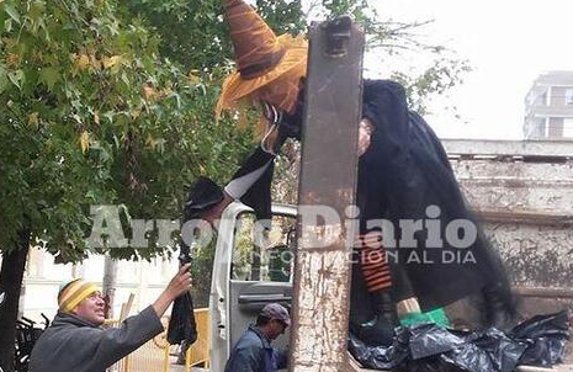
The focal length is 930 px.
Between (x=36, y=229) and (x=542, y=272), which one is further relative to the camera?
(x=36, y=229)

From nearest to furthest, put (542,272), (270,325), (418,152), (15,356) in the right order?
1. (418,152)
2. (542,272)
3. (270,325)
4. (15,356)

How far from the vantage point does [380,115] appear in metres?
3.42

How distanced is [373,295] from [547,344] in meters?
0.69

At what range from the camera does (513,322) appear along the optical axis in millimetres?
4086

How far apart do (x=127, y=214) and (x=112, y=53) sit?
2.20 m

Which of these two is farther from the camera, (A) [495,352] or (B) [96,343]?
(B) [96,343]

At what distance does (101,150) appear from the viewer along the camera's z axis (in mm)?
6377

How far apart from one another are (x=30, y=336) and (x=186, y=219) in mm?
5335

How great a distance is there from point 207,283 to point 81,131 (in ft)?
34.9

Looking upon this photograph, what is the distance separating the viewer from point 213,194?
4.25 meters

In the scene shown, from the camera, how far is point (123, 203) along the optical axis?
8174 millimetres

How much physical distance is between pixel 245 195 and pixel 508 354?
1.60 m

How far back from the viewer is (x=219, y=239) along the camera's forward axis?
765 cm

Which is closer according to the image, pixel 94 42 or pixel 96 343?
pixel 96 343

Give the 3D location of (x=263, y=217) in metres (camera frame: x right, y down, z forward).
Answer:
(-0.12, 0.16, 4.64)

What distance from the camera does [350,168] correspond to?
2.85m

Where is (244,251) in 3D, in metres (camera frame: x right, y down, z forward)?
(-0.38, 0.60, 8.42)

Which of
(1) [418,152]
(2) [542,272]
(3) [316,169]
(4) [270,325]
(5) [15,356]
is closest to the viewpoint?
(3) [316,169]

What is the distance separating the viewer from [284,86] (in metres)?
3.61

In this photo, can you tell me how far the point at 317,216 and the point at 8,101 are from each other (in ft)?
14.1

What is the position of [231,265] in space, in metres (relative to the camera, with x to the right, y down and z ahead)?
(-0.46, 0.66, 7.73)

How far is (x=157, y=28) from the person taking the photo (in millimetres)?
9257
